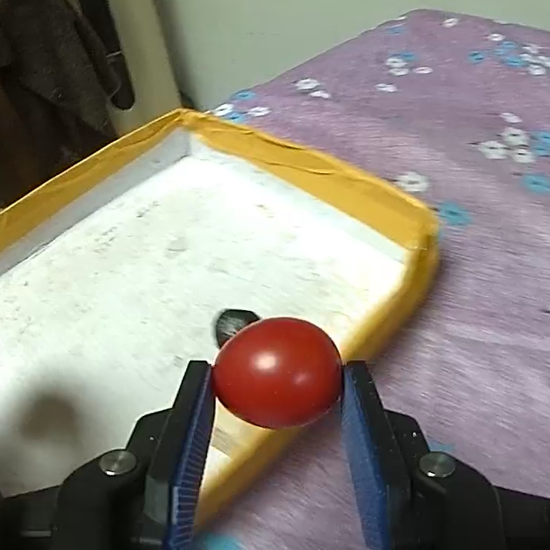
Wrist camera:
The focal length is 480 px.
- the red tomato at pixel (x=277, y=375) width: 3.0 centimetres.
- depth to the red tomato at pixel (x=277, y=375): 10.0 centimetres.
